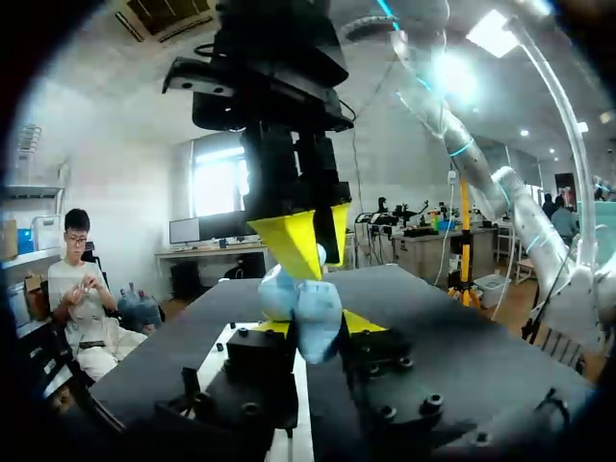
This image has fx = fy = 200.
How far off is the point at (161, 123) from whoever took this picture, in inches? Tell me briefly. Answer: The z-distance from the camera to the point at (161, 123) is 72.2 in.
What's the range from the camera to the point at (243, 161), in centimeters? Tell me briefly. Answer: From where the picture was taken, the point at (243, 161) is about 277.5 cm away.
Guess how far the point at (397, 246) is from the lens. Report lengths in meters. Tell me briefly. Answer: Seen from the camera, the point at (397, 246) lies at a depth of 1.768 m.
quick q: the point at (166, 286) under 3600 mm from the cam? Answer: Yes
